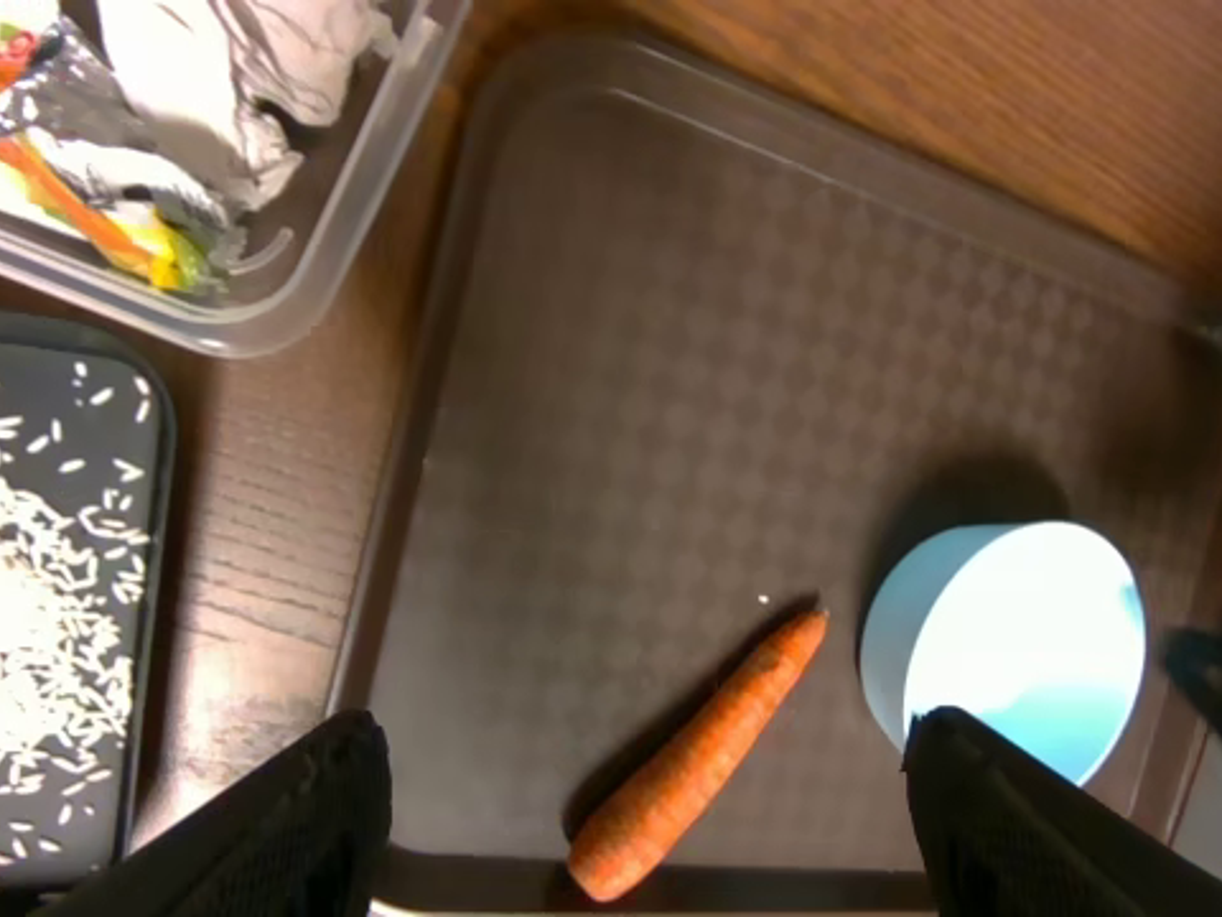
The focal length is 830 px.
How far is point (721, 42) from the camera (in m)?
0.29
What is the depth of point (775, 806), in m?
0.34
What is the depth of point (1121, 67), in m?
0.36
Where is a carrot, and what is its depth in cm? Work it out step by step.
Position in the image: (640, 824)
Edges: (683, 730), (729, 774)
Size in the image = √((729 - 683)² + (774 - 730)²) = 64 px
True size ≈ 2.2 cm
Distance from the camera = focal length × true size / size in the image = 830 × 2.2 / 64 = 28.5 cm
